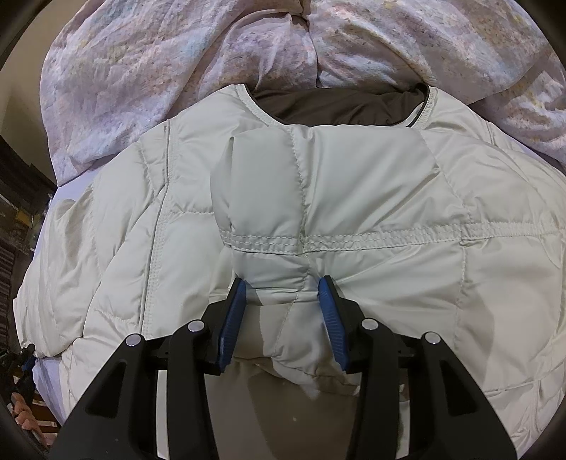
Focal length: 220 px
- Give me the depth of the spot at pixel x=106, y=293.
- 5.2 in.
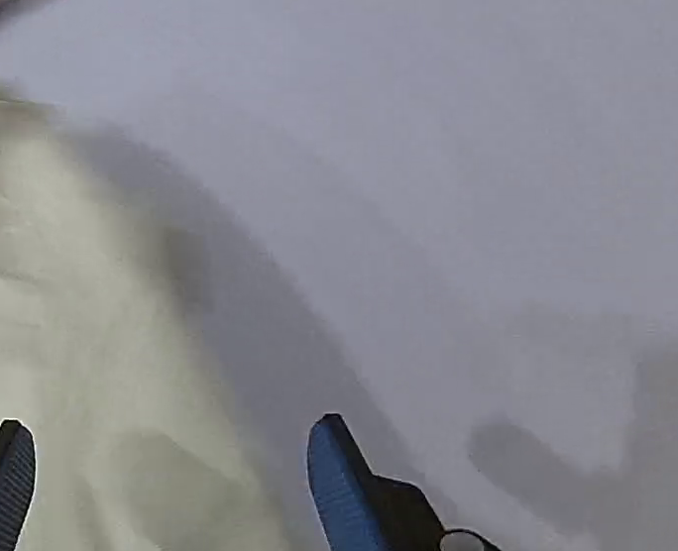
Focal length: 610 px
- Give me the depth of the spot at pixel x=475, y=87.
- 10.7 in.
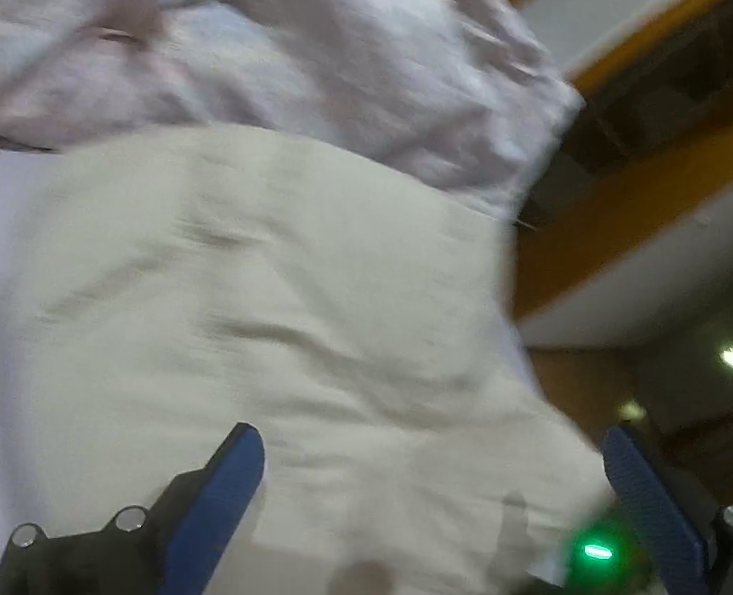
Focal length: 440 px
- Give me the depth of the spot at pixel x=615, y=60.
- 22.6 in.
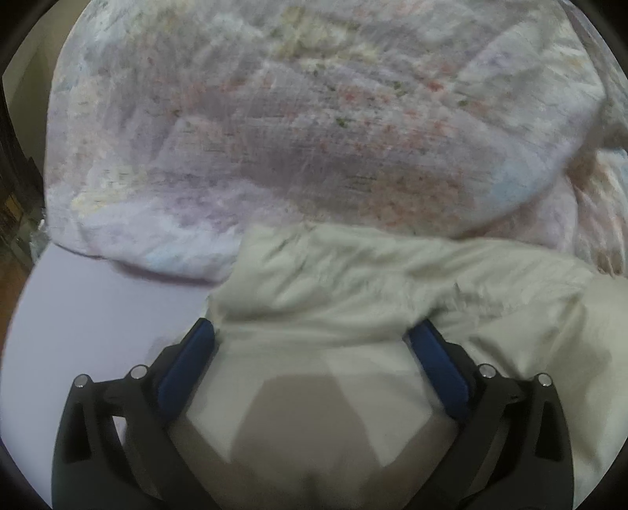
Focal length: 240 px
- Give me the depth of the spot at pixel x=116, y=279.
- 5.3 in.
